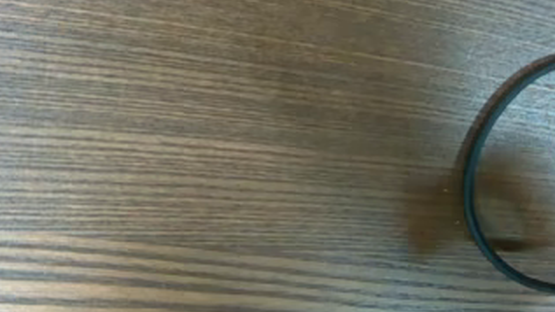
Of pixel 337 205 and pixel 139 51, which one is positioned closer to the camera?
pixel 139 51

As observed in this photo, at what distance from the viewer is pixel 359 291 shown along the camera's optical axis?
21.2 cm

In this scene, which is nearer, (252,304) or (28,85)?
(28,85)

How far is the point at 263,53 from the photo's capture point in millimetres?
182

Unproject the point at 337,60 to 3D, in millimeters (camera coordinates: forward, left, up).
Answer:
(189, -20, 32)

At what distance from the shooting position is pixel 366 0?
18.7 cm

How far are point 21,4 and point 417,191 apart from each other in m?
0.144

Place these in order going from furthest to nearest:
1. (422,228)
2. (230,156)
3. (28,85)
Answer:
(422,228) → (230,156) → (28,85)

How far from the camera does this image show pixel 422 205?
21.1cm

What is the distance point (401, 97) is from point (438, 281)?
7.6 cm

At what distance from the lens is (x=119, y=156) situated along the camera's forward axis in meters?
0.177

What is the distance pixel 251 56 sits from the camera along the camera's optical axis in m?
0.181

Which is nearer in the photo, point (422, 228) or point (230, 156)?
point (230, 156)

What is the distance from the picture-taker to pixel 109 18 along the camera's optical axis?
0.167 m

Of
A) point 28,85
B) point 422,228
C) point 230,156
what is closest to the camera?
point 28,85

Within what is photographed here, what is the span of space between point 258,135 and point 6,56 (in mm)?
78

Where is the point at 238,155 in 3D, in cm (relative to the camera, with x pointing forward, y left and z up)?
(18.7, 1.2, 0.0)

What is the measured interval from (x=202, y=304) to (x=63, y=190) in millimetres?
60

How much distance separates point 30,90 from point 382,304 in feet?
0.471

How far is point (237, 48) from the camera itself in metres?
0.179

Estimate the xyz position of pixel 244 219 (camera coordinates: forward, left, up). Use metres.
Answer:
(0.193, 0.011, -0.022)

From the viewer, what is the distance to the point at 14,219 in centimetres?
17.3
